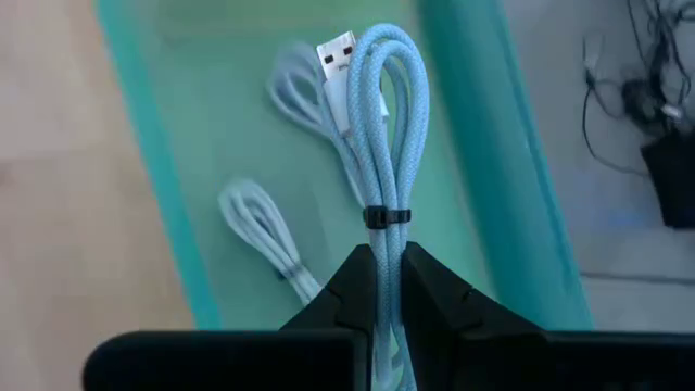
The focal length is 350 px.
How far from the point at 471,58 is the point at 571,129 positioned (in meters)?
1.688

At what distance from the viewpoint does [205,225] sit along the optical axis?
17.3 centimetres

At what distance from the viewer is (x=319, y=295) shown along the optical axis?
0.232 feet

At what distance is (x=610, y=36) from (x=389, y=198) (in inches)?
91.07

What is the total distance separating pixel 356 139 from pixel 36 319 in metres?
0.158

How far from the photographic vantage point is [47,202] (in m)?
0.151

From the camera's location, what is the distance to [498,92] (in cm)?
20.2

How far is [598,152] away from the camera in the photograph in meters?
1.651

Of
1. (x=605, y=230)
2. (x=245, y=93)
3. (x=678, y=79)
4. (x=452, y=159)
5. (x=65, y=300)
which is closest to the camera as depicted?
(x=65, y=300)

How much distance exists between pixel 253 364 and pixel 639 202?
2.236 metres

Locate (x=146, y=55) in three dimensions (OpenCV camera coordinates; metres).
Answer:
(-0.099, -0.069, 0.170)

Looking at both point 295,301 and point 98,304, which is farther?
point 295,301

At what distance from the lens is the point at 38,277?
14.7 centimetres

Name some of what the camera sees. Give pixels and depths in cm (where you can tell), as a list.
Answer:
- teal bin [483,163]: 22.4 cm
- light blue USB cable [382,130]

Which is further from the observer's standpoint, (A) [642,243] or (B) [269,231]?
(A) [642,243]

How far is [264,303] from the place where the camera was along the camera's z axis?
180 millimetres

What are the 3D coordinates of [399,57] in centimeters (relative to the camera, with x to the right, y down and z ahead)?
(1.3, -3.7, 9.3)

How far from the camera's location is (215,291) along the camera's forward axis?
0.565ft
